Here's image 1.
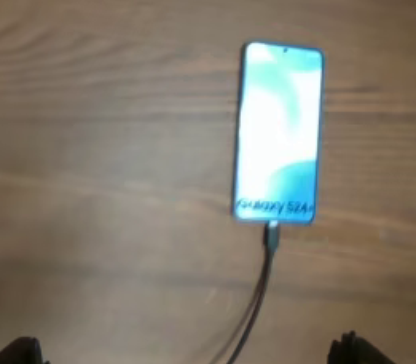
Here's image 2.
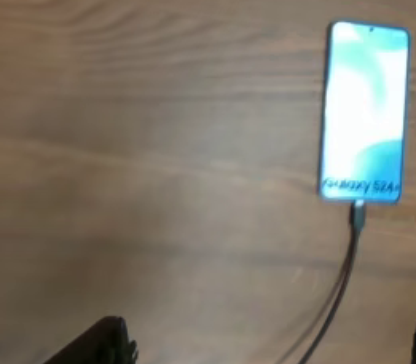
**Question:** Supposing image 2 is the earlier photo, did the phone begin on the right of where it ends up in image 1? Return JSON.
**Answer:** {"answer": "yes"}

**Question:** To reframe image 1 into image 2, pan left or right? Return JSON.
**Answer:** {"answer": "left"}

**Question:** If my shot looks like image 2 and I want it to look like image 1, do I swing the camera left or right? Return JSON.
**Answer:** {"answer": "right"}

